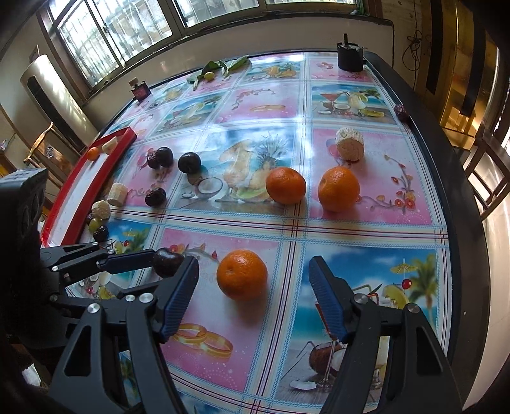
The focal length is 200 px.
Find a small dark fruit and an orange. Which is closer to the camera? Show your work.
Small dark fruit: at (167, 262), depth ≈ 14.9 cm
Orange: at (241, 273), depth ≈ 12.0 cm
Comparison: 12.0 < 14.9
Closer to the camera: orange
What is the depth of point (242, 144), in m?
0.233
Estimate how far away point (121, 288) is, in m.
0.167
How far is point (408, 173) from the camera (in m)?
0.155
